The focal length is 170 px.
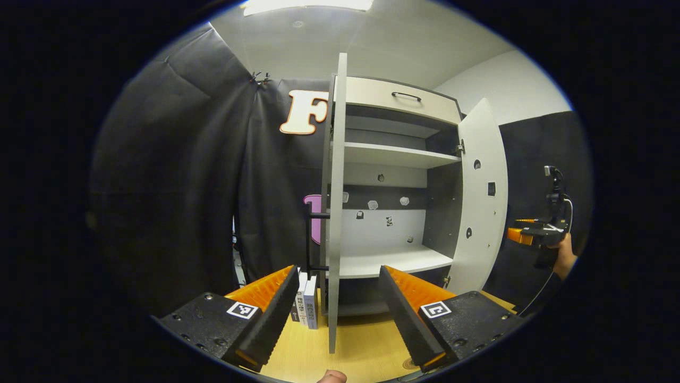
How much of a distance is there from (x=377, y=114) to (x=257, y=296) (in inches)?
24.65

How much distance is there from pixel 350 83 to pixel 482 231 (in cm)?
68.0

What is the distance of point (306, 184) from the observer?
0.79m

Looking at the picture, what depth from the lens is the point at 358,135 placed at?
28.97 inches

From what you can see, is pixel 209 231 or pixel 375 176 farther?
pixel 375 176

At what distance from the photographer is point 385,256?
24.48 inches

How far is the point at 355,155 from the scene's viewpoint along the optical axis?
23.66 inches

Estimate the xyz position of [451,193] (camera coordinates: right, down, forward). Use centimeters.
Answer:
(45.4, -0.4, 57.8)

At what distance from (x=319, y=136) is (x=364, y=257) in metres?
0.65

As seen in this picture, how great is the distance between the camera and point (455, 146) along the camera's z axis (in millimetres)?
532

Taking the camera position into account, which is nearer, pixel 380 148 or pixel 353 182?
pixel 380 148

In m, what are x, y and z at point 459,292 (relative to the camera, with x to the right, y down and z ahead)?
(0.419, 0.389, 0.378)

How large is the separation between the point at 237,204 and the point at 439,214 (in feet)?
2.99

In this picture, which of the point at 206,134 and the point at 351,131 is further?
the point at 351,131

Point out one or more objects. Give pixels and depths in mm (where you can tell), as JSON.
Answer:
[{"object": "drawer", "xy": [404, 98], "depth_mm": 460}, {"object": "table", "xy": [361, 345]}, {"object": "white cabinet", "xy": [393, 154], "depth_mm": 552}]

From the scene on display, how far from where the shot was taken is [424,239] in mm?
747

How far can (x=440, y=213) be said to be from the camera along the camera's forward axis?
0.64 meters

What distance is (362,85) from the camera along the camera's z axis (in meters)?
0.45
